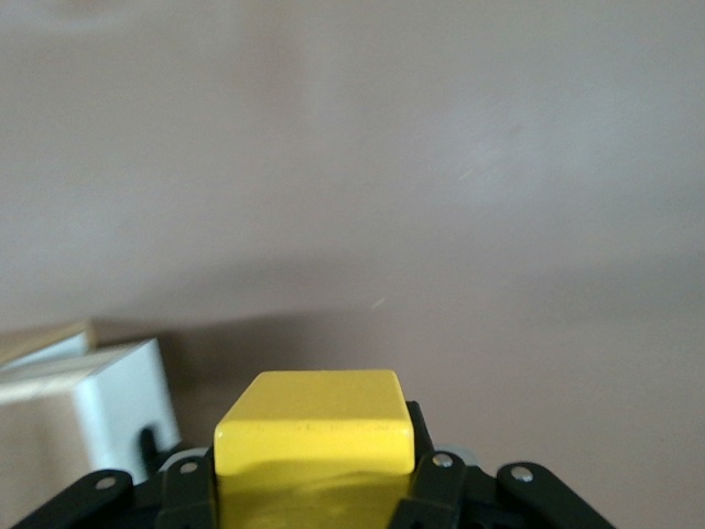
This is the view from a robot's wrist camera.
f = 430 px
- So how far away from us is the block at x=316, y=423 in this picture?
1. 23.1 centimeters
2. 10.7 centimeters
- 2
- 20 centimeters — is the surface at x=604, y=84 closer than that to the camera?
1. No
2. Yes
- 1
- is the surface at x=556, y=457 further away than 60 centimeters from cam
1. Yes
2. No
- 2
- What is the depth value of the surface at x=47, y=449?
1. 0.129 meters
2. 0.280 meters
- 2
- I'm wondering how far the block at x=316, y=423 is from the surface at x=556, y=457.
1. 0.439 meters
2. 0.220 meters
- 1
